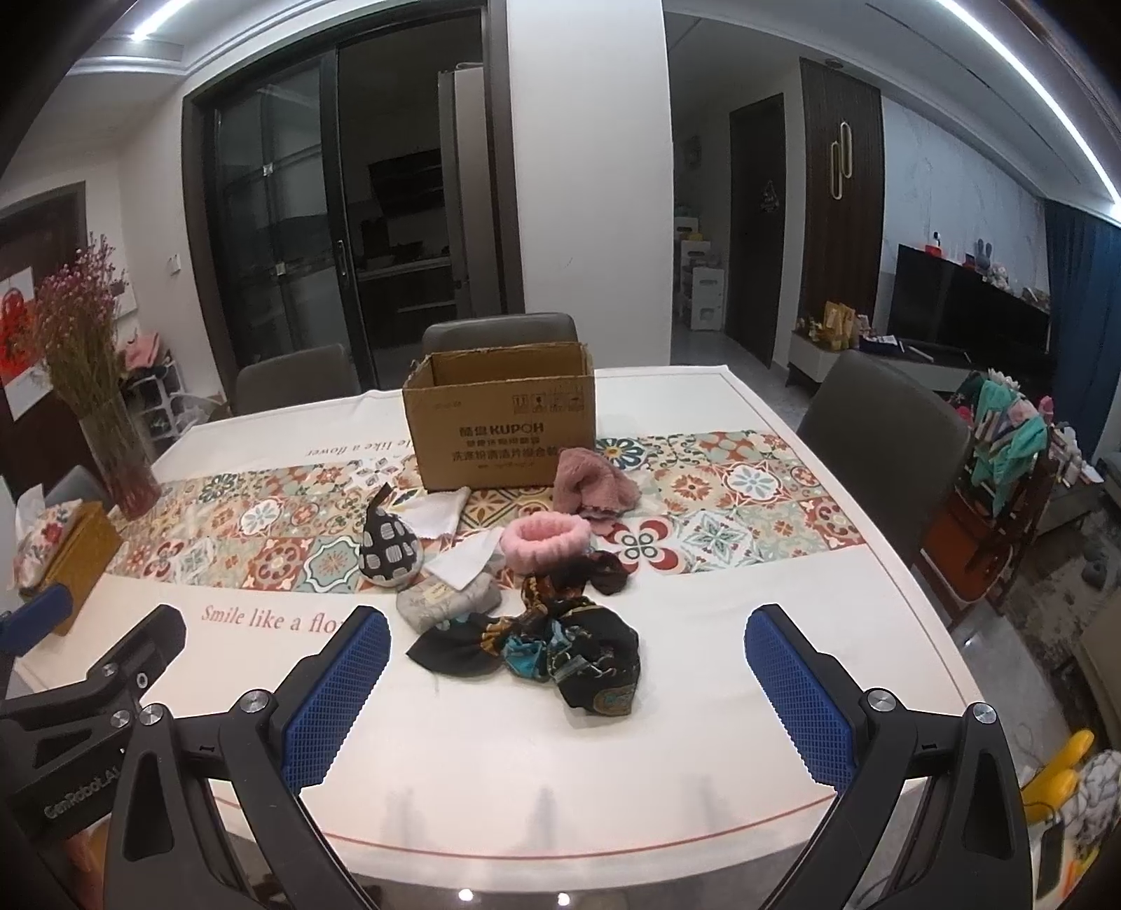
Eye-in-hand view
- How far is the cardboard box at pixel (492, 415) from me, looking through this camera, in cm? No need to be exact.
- 50 centimetres.
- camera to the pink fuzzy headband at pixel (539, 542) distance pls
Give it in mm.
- 415 millimetres.
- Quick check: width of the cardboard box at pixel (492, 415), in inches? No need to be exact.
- 9 inches.
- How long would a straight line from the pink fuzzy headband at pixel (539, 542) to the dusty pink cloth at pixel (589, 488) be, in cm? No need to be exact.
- 12 centimetres.
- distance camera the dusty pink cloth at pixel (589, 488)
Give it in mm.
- 510 millimetres.
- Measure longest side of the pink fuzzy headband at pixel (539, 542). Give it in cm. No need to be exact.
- 9 centimetres.
